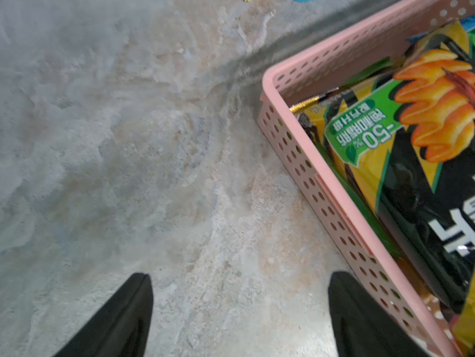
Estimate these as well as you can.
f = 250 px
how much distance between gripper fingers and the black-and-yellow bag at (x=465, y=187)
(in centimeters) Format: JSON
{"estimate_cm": 17.2}
